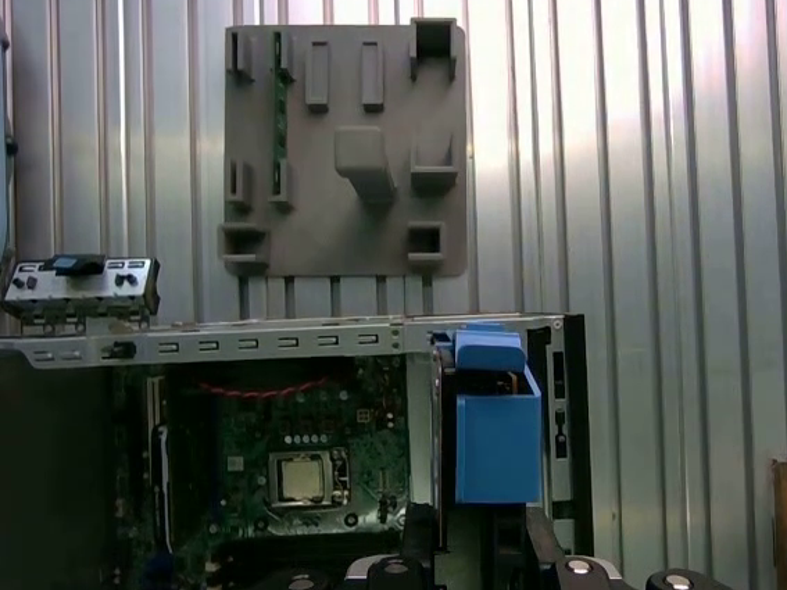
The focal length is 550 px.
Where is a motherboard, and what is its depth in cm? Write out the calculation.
Location: (260, 467)
Edge pixels: (117, 496), (408, 482)
Size in pixels = sqrt((408 - 117)^2 + (496 - 482)^2) = 291 px
Real size ≈ 24.0 cm
Depth = focal length * real size / size in pixels = 550 * 24.0 / 291 = 45.4 cm
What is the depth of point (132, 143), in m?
0.472
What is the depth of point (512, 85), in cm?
48.4
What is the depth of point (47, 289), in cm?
33.6
